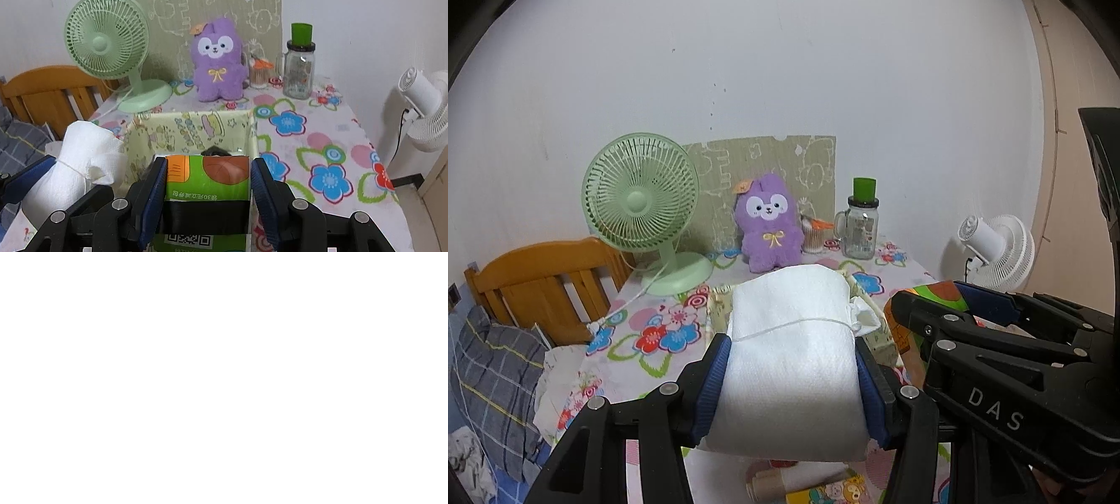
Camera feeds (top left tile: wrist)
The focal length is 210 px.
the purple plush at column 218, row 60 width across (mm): 127
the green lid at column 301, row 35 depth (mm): 438
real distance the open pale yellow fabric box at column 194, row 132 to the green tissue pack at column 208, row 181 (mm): 244
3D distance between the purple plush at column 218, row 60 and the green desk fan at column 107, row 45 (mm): 266
